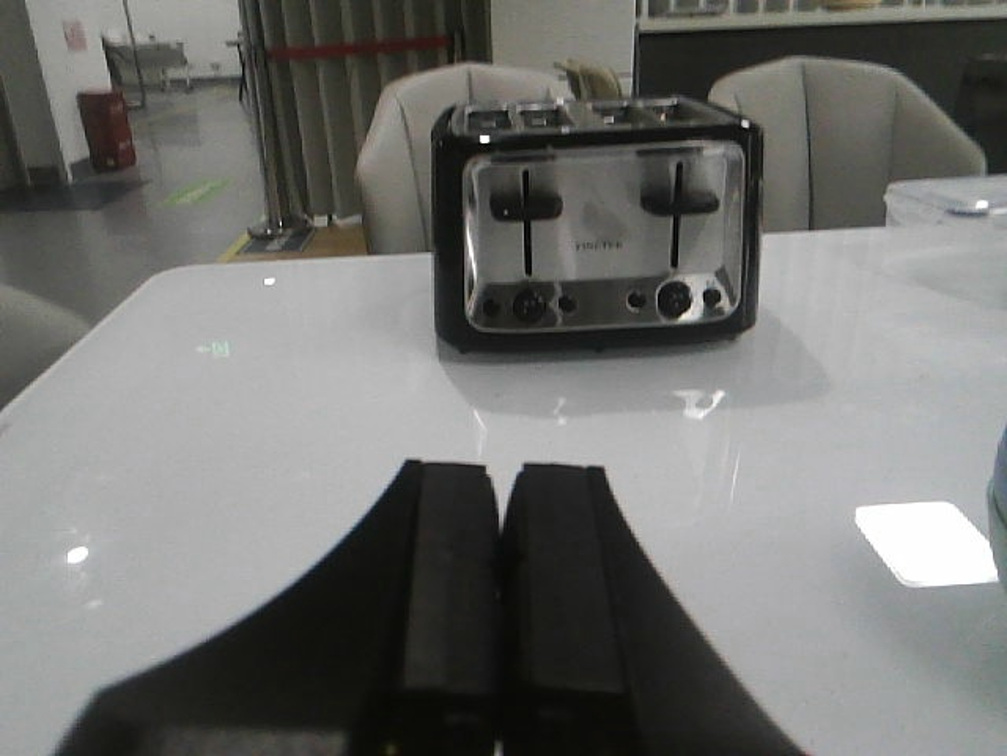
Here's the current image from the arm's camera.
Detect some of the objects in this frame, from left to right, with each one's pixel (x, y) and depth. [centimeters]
- beige chair: [35, 331]; 69.7 cm
- beige chair: [394, 163]; 138.2 cm
- black silver toaster: [557, 222]; 59.3 cm
- beige chair: [837, 133]; 144.7 cm

